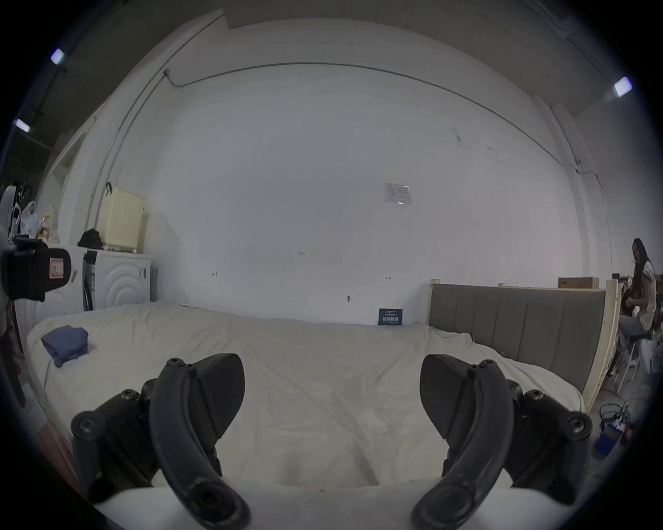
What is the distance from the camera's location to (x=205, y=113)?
135.5 centimetres

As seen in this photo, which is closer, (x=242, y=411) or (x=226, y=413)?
(x=226, y=413)

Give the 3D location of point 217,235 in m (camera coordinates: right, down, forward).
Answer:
(-0.853, -0.220, 1.298)

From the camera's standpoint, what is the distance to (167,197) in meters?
1.296

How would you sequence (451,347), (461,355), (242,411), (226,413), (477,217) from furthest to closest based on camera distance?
(477,217)
(451,347)
(461,355)
(242,411)
(226,413)

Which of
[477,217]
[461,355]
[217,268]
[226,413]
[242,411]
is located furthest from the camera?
[477,217]

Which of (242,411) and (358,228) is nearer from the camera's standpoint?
(242,411)

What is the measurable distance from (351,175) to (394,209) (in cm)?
41.3

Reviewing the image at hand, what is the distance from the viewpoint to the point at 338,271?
132.3cm

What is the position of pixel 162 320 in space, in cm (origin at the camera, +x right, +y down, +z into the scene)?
(-86.4, 28.3, 73.7)

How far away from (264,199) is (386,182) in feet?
3.026

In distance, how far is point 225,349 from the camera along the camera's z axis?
2.044 ft

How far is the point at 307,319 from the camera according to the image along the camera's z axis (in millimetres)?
1292

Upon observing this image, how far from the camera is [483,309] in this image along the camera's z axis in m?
0.706

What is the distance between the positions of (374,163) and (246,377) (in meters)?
1.560

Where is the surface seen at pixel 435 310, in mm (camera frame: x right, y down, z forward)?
(682, 298, 1152)

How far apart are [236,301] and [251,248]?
39.3 cm

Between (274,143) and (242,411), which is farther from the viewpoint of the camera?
(274,143)

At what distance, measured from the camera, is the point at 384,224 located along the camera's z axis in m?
1.357

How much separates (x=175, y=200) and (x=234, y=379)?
1895 millimetres

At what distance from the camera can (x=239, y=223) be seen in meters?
1.311

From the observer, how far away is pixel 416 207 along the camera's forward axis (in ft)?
4.520

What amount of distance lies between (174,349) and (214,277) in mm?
854
